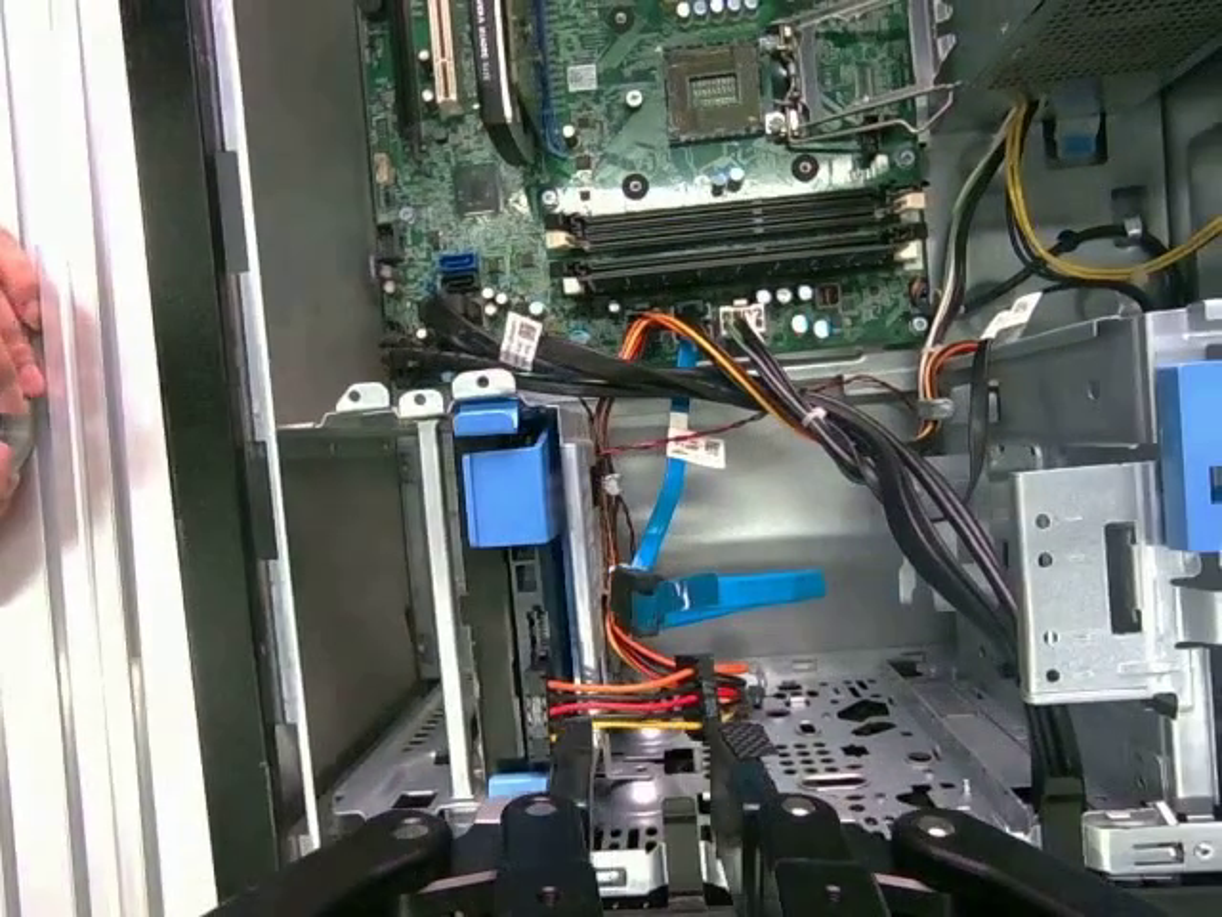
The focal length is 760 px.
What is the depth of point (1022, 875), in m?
0.096
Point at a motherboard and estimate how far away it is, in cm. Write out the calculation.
Pixel: (592, 163)
Edge pixels: (373, 177), (921, 177)
Apparent size = 921 - 373 = 548 px
Physical size ≈ 24.4 cm
Distance = focal length · physical size / apparent size = 760 · 24.4 / 548 = 33.8 cm
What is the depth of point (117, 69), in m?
0.376
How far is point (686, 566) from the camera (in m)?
0.362
